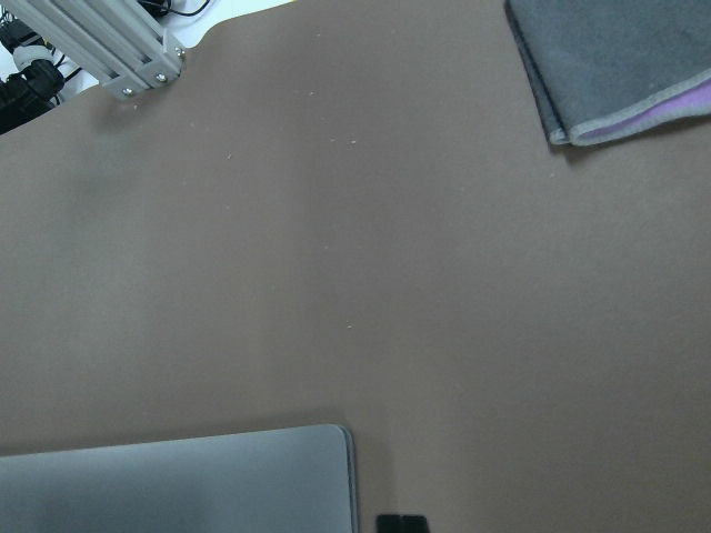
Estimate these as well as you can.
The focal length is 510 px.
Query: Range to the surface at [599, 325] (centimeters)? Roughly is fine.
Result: about 26 centimeters
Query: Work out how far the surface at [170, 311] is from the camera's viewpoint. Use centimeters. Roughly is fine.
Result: about 36 centimeters
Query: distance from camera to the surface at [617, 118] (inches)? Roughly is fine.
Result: about 11 inches
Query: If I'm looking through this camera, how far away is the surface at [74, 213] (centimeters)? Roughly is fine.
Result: about 43 centimeters
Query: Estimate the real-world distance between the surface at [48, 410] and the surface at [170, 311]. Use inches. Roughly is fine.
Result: about 5 inches
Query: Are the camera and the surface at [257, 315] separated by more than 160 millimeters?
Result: yes
